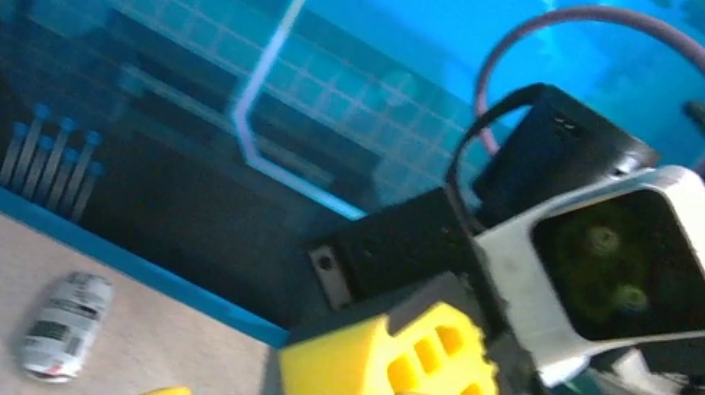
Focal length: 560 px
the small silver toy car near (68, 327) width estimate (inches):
2.5
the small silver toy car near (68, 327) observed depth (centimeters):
58.1
